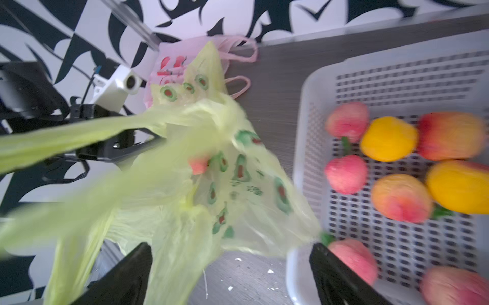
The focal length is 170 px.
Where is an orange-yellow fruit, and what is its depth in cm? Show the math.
Pixel: (401, 198)
Edge pixels: (399, 220), (406, 174)
Apparent span = sqrt((406 - 399)**2 + (220 - 174)**2) = 47 px
Real span ~ 6.1 cm
Depth = focal length * real span / apparent span = 170 * 6.1 / 47 = 22.1 cm
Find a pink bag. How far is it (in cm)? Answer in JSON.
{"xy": [179, 53], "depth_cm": 64.6}
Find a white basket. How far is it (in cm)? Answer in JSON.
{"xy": [411, 80], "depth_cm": 25.2}
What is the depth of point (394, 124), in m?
0.25
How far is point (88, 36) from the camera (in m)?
0.54
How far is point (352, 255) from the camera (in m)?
0.24
